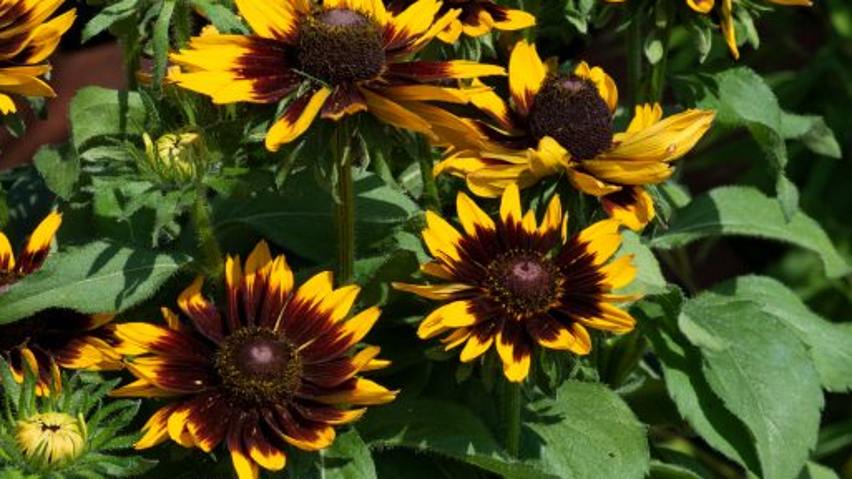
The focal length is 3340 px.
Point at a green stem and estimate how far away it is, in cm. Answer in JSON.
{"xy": [344, 207], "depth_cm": 117.6}
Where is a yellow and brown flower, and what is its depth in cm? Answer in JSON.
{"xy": [331, 57], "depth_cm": 112.8}
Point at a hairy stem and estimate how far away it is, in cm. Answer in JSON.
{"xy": [512, 456], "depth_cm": 119.7}
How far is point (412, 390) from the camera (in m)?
1.251
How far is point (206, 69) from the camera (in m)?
1.143
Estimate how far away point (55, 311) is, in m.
1.214
